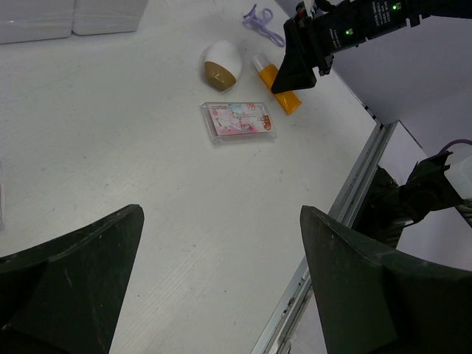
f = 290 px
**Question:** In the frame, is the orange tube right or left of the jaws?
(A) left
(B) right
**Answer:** (B)

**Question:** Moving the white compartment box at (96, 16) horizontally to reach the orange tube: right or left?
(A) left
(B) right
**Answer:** (B)

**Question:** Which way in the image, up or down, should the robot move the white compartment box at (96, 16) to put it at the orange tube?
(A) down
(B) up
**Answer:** (A)

